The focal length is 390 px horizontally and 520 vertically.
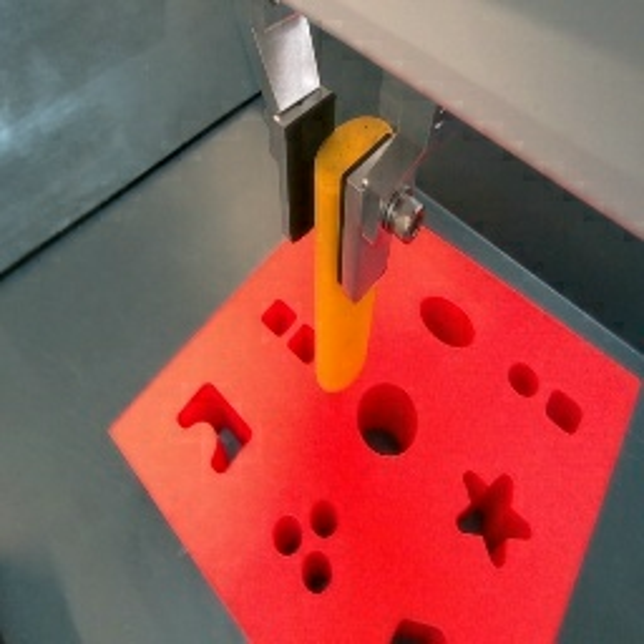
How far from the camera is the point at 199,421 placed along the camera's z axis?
25.0cm

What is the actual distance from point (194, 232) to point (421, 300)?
0.220 metres

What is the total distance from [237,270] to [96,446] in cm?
15.2

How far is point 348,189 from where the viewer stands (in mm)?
117

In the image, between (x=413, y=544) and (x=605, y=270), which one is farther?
(x=605, y=270)

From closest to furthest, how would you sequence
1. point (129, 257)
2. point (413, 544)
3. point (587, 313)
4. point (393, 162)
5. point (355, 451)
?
point (393, 162) → point (413, 544) → point (355, 451) → point (587, 313) → point (129, 257)

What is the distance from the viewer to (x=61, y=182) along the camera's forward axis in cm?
37.1

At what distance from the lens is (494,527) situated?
0.732 ft

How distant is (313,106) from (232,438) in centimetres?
18.9

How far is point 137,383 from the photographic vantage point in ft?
0.990

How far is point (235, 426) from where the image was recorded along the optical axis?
255 mm

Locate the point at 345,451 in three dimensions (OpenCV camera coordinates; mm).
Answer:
(18, 55, 221)

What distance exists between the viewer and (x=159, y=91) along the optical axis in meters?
0.415

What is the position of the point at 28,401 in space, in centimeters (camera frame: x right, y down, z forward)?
(-21.9, 4.6, 29.7)

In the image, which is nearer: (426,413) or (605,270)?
(426,413)

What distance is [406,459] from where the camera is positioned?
0.717 ft

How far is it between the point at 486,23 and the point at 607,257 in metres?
0.294
